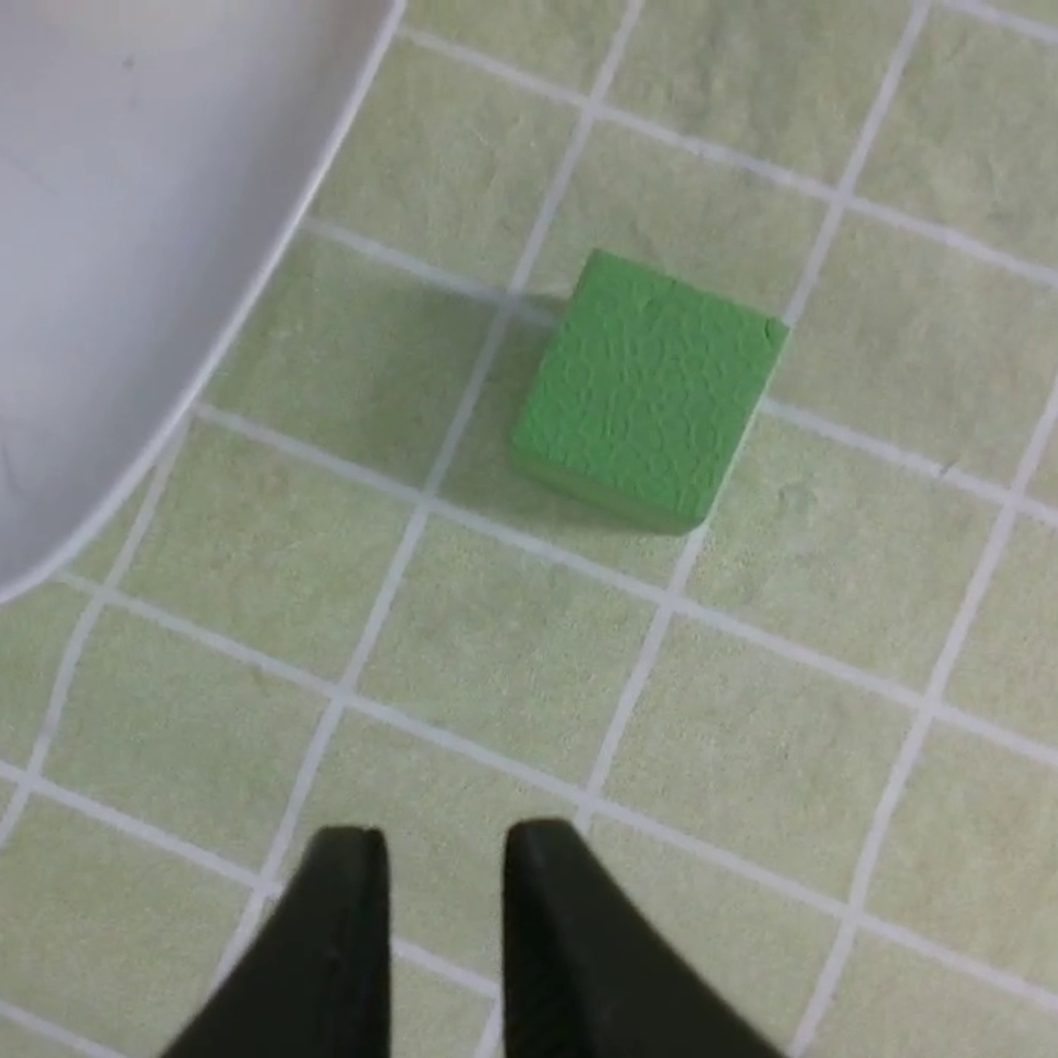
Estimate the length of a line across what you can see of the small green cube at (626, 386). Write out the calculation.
Physical span ≈ 3.4 cm
Opposite edges: (546, 352), (741, 436)
Apparent span = √((741 − 546)² + (436 − 352)²) = 212 px
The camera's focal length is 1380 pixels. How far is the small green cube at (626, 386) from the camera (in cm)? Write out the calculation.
Depth = focal length × physical span ÷ apparent span = 1380 × 3.4 ÷ 212 = 22.1 cm
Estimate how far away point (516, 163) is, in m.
0.262
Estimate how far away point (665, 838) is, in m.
0.251
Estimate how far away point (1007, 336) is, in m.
0.252
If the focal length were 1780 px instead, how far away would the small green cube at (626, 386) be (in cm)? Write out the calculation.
Depth = focal length × physical span ÷ apparent span = 1780 × 3.4 ÷ 212 = 28.5 cm
